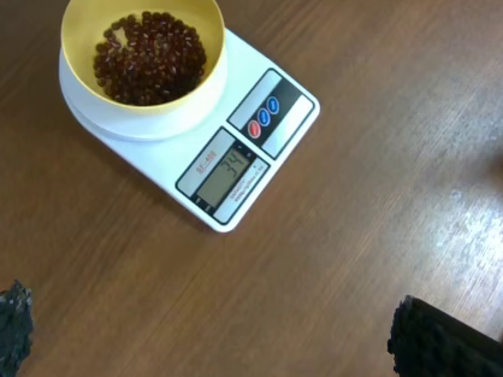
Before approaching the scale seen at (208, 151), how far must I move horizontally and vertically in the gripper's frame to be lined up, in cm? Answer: 0.8 to the left and 5.6 down
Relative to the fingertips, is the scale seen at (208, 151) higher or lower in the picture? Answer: higher
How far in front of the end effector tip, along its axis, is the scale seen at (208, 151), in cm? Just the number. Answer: 24.2
